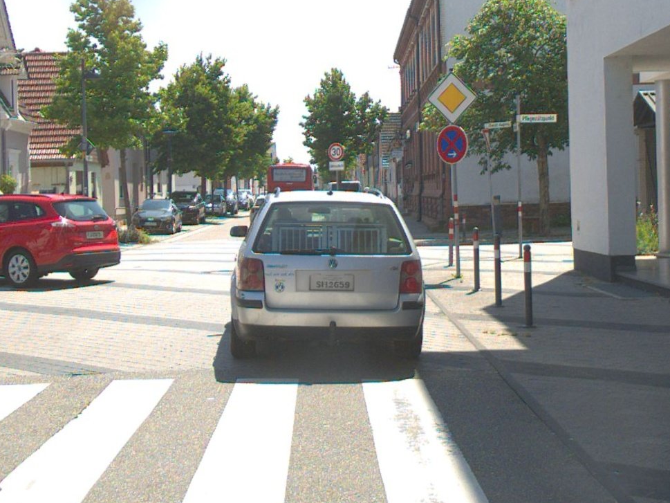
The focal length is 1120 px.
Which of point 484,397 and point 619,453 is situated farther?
point 484,397

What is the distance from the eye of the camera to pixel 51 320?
13359 millimetres

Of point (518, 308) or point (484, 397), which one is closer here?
point (484, 397)

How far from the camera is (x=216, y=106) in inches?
2493

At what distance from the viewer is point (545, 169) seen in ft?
110

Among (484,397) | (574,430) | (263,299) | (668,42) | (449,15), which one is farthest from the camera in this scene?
(449,15)

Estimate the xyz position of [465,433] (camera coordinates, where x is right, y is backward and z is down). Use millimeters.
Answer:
(814, -7008, 1072)

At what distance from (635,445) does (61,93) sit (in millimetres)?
36409

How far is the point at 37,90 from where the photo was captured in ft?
158

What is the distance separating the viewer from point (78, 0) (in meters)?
39.6

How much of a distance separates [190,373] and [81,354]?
1.76 m

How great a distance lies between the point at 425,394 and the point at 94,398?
2459 mm

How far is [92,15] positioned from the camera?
3936 centimetres

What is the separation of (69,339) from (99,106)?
29.8 metres

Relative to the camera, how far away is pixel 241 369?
9.30m

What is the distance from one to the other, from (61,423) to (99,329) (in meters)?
5.07

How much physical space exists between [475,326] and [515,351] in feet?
5.93

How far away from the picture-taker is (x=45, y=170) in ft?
152

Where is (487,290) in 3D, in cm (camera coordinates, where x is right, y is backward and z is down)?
(214, -1575, 52)

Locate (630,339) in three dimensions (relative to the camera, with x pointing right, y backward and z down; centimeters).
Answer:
(278, -1059, 79)

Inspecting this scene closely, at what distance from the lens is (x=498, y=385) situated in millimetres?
8776

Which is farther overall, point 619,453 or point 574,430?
point 574,430

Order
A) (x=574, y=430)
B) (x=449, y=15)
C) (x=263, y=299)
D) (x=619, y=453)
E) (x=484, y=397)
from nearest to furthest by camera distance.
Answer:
(x=619, y=453), (x=574, y=430), (x=484, y=397), (x=263, y=299), (x=449, y=15)
